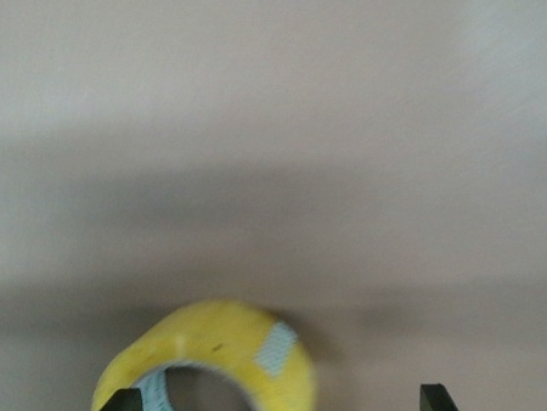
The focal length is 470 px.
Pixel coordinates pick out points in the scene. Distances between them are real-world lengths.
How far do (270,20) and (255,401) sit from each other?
18.4 cm

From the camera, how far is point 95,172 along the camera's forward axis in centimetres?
27.4

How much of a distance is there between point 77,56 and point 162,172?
77 millimetres

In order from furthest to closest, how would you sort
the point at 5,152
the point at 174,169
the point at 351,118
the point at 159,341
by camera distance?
the point at 5,152 → the point at 174,169 → the point at 351,118 → the point at 159,341

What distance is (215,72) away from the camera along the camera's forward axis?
0.822 ft

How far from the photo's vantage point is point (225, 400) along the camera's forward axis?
0.263 meters

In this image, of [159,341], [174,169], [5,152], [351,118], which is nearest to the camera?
[159,341]

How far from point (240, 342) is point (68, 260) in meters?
0.129

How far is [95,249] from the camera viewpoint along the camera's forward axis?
28.0 centimetres

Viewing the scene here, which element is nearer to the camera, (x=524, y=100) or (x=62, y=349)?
(x=524, y=100)

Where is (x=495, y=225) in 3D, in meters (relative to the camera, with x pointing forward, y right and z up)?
(0.229, 0.113, -0.010)

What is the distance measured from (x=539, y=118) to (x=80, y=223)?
0.828 feet

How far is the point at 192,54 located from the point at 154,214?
3.50 inches

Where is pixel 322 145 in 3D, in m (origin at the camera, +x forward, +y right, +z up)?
(0.244, 0.026, 0.031)

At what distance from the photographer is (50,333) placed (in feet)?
0.967

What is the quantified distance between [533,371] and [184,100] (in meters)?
0.234

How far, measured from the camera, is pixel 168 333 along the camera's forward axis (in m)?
0.220

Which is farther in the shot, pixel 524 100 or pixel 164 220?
pixel 164 220

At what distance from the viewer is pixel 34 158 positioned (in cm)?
28.1

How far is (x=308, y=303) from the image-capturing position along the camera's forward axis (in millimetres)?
256

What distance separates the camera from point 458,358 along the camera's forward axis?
0.792 feet

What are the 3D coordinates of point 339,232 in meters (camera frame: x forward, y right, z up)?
(0.248, 0.035, -0.015)

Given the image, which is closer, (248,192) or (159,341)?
(159,341)
